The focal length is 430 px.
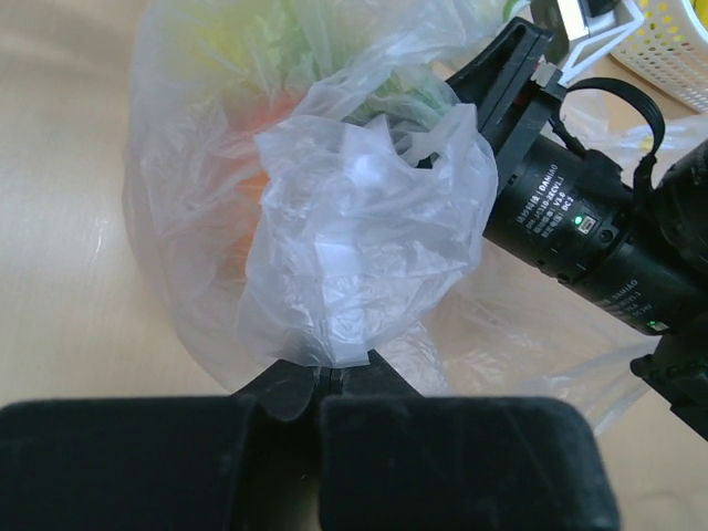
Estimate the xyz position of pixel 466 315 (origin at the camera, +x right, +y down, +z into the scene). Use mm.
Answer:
(84, 34, 333)

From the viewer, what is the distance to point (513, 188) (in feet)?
0.612

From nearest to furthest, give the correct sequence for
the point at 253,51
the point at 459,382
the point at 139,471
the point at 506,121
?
the point at 139,471
the point at 506,121
the point at 253,51
the point at 459,382

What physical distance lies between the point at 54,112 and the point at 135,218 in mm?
64

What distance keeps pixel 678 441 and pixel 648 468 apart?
0.067m

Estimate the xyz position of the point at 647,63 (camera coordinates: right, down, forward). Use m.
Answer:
(0.297, -0.213, 0.437)

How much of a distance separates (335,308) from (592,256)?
0.443 feet

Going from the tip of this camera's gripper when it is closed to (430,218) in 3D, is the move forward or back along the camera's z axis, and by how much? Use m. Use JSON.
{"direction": "back", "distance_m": 0.023}

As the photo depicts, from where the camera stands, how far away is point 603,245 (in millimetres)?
186

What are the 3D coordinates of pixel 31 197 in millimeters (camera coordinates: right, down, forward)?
(-158, -36, 208)

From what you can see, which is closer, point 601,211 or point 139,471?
point 139,471

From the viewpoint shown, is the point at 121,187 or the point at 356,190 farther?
the point at 121,187

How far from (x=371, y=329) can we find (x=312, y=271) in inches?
0.83

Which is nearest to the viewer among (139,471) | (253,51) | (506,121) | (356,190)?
(139,471)

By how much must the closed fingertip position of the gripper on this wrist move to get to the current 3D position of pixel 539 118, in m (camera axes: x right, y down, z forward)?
(0.081, -0.079, 0.027)

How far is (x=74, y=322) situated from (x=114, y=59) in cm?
14.1

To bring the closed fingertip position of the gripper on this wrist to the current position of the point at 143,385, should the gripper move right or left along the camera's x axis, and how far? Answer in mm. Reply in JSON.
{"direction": "left", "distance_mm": 107}

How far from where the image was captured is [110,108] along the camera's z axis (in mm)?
228

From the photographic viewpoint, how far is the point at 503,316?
34.2 cm

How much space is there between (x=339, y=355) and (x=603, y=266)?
144 millimetres

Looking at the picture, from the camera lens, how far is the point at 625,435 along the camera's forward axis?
0.444 metres

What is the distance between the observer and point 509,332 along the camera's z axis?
0.341m

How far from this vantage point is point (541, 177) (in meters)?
0.184

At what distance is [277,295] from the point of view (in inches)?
4.40

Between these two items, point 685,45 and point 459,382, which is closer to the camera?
point 459,382

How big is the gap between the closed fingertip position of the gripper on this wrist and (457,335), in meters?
0.198

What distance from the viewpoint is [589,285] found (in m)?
0.195
